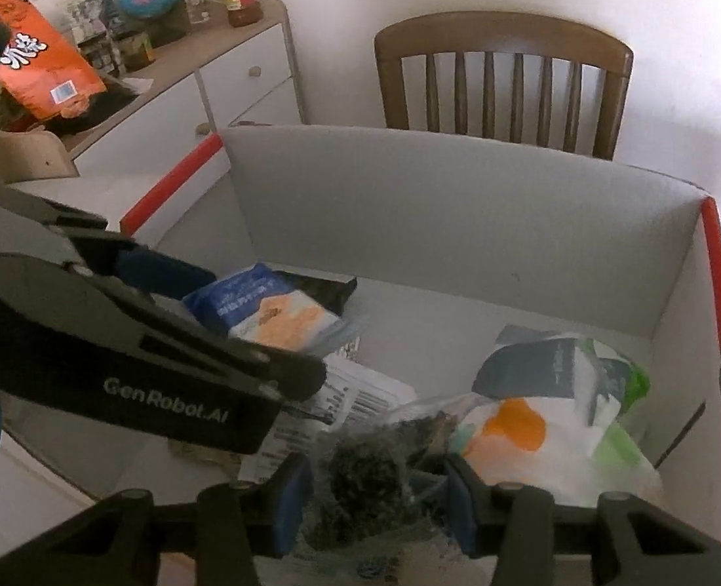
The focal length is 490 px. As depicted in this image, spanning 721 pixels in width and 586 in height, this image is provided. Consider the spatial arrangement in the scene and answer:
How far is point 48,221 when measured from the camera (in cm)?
16.0

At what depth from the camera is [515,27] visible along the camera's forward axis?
72.8 centimetres

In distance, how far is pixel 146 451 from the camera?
0.248m

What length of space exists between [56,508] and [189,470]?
0.096m

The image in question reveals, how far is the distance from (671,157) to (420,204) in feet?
2.751

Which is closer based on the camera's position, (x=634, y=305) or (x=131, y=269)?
(x=131, y=269)

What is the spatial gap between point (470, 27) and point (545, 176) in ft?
2.205

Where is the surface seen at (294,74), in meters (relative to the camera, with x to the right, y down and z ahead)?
(-0.148, -0.492, 1.010)

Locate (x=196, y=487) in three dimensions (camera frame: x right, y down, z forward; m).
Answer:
(-0.086, 0.099, 0.229)

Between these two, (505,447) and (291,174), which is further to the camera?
(291,174)

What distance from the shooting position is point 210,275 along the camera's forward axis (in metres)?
0.233

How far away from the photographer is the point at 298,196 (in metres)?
0.292

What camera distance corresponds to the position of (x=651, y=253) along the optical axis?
8.60 inches

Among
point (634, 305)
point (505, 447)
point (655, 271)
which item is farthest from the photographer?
point (634, 305)

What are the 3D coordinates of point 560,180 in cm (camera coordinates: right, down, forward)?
(9.6, -5.6, 21.8)

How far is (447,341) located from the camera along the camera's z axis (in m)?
0.277

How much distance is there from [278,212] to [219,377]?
0.209 meters

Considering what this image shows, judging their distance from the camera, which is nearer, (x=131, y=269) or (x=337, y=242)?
(x=131, y=269)

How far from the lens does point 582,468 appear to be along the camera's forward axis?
0.467 ft

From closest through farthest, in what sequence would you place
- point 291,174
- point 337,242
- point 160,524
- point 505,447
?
point 160,524 < point 505,447 < point 291,174 < point 337,242

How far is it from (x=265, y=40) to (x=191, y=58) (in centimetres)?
17.7

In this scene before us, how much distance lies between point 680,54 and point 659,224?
752mm

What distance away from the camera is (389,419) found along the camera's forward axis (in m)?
0.140
